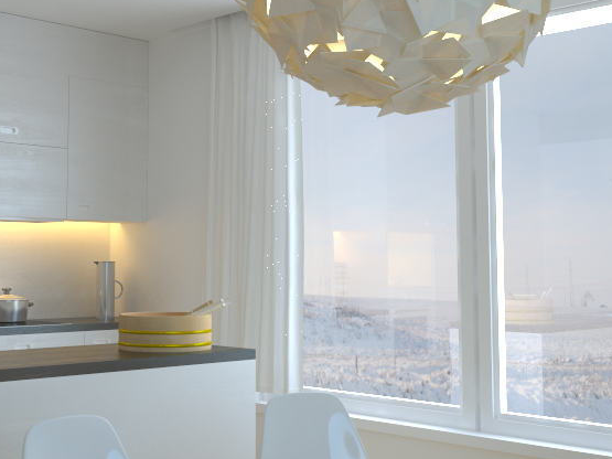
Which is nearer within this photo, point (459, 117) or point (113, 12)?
point (459, 117)

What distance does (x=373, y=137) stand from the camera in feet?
16.4

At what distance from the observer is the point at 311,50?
1833 millimetres

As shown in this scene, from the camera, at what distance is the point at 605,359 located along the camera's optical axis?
164 inches

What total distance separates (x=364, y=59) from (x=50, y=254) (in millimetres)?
4569

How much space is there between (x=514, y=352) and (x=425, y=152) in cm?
103

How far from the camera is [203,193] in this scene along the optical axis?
18.8 feet

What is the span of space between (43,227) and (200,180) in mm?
1061

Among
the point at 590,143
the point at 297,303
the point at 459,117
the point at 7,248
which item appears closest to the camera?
the point at 590,143

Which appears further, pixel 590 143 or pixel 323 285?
pixel 323 285

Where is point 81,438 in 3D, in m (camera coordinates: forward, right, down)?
(2.49, -0.58, 0.54)

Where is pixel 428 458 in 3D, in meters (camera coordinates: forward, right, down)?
(4.62, 0.56, 1.05)

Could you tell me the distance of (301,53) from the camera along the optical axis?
183cm

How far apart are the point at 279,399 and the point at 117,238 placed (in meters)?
3.51

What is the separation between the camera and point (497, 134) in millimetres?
4518

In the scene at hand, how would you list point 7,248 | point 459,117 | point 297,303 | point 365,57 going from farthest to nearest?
point 7,248, point 297,303, point 459,117, point 365,57

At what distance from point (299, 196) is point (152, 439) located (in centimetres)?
194

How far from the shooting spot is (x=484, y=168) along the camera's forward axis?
4522 mm

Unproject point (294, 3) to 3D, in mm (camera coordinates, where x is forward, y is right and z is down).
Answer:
(1742, -20, -406)

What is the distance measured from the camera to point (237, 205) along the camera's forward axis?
5.43 m

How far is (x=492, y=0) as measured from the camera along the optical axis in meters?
1.69

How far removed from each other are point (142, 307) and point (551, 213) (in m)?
2.77

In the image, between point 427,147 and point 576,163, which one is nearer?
point 576,163
